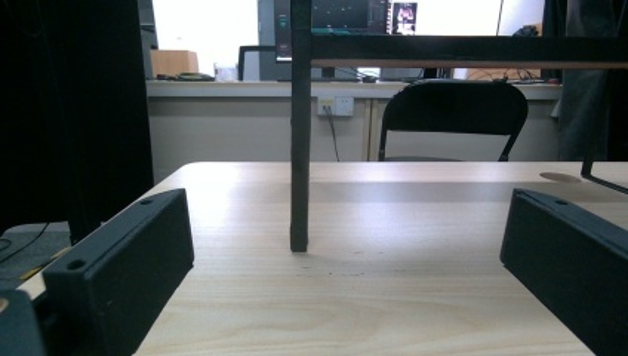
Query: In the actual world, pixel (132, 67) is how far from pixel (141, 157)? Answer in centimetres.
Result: ~31.1 cm
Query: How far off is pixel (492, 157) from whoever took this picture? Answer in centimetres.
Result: ~143.5 cm
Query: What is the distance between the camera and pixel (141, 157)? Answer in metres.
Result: ~1.132 m
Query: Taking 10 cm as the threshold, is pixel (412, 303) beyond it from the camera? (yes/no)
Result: yes
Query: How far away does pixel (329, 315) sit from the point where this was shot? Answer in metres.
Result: ~0.214 m
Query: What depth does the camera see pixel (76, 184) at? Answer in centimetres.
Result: ~104.1 cm
